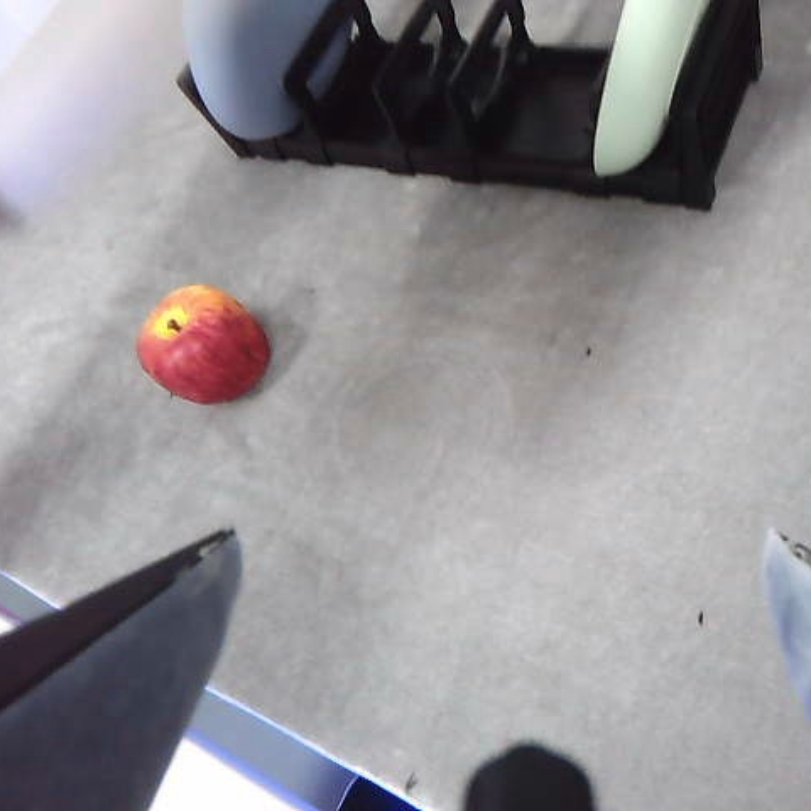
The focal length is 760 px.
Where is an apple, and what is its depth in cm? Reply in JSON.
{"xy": [205, 343], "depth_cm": 46.8}
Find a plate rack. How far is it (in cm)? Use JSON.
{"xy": [492, 102], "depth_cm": 53.4}
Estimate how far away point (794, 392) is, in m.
0.400
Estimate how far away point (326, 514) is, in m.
0.454
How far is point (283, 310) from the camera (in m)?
0.541
